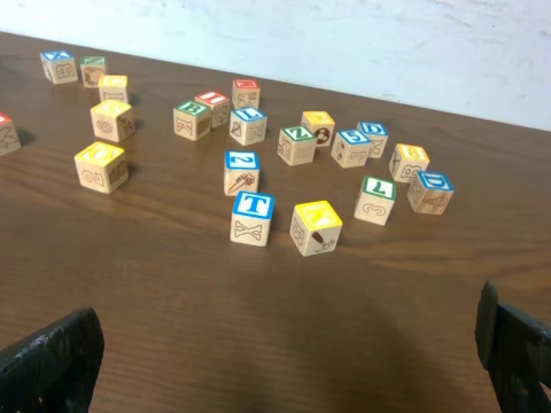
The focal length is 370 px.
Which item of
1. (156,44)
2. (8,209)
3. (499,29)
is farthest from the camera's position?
(156,44)

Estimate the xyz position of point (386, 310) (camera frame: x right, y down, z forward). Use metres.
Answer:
(0.080, 0.075, 0.265)

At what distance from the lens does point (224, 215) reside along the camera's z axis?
0.323m

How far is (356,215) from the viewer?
340 millimetres

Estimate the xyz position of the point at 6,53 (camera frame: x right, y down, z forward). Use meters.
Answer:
(-0.376, -0.215, 0.526)

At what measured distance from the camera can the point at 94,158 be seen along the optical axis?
312mm

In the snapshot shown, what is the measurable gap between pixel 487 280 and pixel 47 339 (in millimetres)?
313

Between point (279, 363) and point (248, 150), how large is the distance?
0.240 metres

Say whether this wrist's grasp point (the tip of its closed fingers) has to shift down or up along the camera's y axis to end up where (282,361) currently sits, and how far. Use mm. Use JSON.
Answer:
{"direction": "down", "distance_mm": 61}

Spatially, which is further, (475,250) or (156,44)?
(156,44)

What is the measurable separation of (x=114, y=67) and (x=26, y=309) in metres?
0.406

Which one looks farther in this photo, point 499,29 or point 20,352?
point 499,29

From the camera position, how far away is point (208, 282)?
26.6 cm

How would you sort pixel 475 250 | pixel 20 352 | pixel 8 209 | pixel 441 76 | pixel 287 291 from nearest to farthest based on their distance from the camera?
pixel 20 352, pixel 287 291, pixel 8 209, pixel 475 250, pixel 441 76

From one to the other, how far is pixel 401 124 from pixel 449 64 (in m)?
0.117

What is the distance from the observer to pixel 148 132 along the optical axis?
0.411m

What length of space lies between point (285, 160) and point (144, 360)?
0.243 metres

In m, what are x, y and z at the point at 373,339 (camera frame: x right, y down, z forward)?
(0.065, 0.088, 0.246)

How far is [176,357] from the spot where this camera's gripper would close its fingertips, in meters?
0.151

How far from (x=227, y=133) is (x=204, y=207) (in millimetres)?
132

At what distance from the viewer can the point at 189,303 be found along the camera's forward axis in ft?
0.825

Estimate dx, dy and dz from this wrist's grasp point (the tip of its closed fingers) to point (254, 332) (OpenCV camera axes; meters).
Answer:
(-0.016, 0.047, 0.146)

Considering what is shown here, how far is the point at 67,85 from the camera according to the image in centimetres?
47.4

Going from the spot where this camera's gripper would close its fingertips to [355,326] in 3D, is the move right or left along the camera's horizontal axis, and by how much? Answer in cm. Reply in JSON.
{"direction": "right", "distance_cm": 5.2}

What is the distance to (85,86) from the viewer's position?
47.5 cm

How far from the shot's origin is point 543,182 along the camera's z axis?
0.429m

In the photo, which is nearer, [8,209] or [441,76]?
[8,209]
